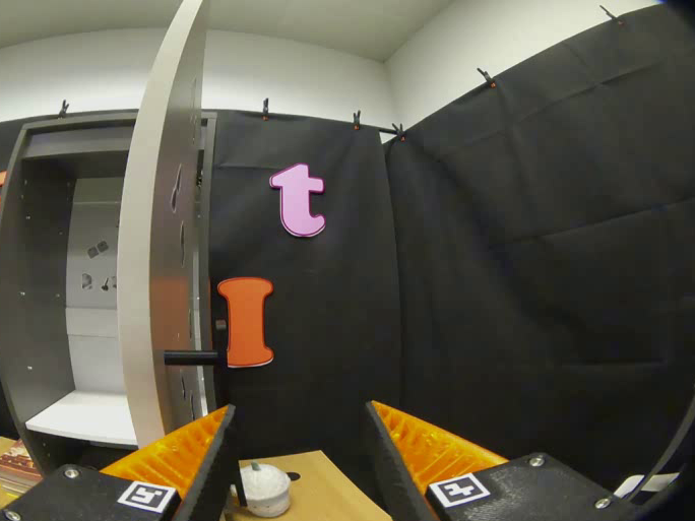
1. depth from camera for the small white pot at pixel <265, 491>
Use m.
Approximately 0.419 meters
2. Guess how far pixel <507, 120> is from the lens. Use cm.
Approximately 66.0 centimeters
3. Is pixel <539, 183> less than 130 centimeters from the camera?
Yes
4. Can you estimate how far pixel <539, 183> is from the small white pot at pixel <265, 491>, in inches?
Approximately 33.8 inches
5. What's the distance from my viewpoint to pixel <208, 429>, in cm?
Approximately 11.6 centimeters
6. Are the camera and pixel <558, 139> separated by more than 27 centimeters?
Yes
